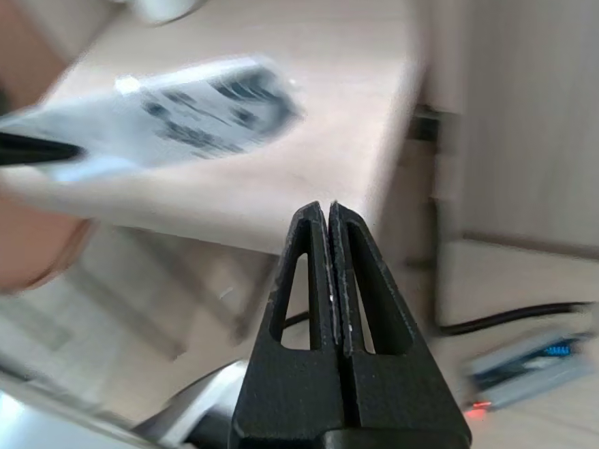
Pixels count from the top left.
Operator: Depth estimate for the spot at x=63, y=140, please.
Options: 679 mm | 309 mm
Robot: 309 mm
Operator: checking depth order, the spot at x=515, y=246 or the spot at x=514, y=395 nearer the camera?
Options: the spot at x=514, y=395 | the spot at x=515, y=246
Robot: the spot at x=514, y=395
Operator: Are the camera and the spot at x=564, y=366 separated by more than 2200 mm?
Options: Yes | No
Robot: No
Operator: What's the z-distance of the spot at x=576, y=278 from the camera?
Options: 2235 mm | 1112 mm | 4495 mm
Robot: 1112 mm
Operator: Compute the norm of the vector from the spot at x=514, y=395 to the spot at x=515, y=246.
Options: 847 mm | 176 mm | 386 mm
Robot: 386 mm
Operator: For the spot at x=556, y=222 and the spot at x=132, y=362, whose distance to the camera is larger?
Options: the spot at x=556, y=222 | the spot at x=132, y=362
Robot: the spot at x=132, y=362
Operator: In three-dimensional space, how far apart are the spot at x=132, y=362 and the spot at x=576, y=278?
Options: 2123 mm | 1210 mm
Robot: 1210 mm
